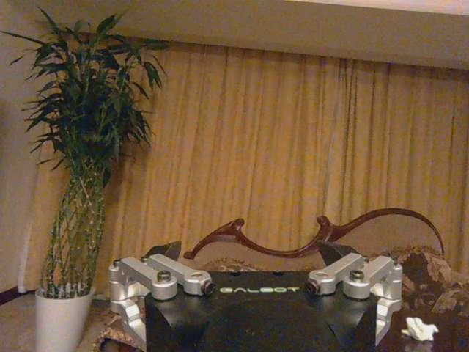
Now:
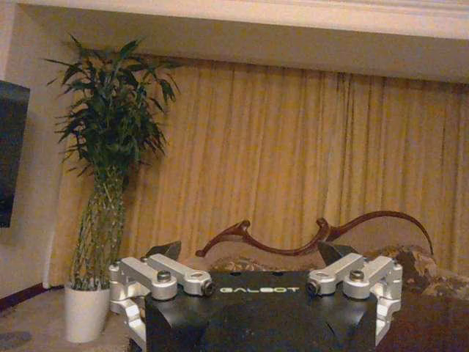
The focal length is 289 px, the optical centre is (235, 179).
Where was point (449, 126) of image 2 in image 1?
[459, 117]
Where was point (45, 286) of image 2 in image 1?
[20, 290]
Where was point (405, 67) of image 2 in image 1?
[414, 52]
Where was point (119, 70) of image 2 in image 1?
[97, 51]
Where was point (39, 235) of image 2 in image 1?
[13, 234]
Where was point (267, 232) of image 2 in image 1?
[263, 231]
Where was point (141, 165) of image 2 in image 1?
[124, 158]
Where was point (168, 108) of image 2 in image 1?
[155, 95]
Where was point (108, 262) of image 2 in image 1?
[86, 266]
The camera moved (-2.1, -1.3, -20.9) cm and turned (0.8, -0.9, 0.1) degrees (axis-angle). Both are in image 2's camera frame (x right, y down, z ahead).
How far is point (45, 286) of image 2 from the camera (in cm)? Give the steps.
Match in image 1: (20, 290)
Lens distortion: small
With the camera's turn undone = (20, 290) rotated by (-0.8, 0.9, -0.1) degrees = (26, 294)
Parallax in x = 26 − 45 = -19 px
Pixels from centre = 26 − 235 = -209 px
Depth = (focal length × move right − pixels from centre × move ahead) ÷ parallax = (289 × (-2.1) − (-209) × (-20.9)) ÷ (-19) = (-606.9 − 4368.1) ÷ (-19) = -4975 ÷ (-19) = 261.8 cm
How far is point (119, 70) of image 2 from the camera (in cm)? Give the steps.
Match in image 1: (97, 51)
Lens distortion: small
With the camera's turn undone = (97, 51) rotated by (-0.8, 0.9, -0.1) degrees = (103, 57)
Parallax in x = 103 − 119 = -16 px
Pixels from centre = 103 − 235 = -132 px
Depth = (focal length × move right − pixels from centre × move ahead) ÷ parallax = (289 × (-2.1) − (-132) × (-20.9)) ÷ (-16) = (-606.9 − 2758.8) ÷ (-16) = -3365.7 ÷ (-16) = 210.4 cm
